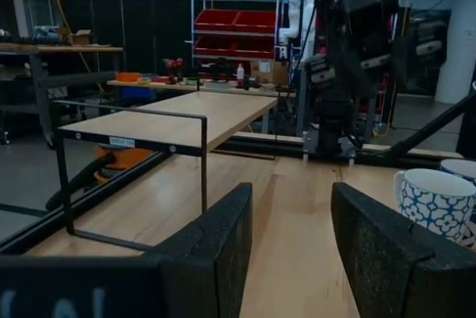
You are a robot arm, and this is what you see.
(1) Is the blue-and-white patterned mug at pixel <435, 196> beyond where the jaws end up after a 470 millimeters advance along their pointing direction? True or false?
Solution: False.
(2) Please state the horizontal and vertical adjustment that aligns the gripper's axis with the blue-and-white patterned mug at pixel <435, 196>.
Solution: Right: 179 millimeters, down: 121 millimeters.
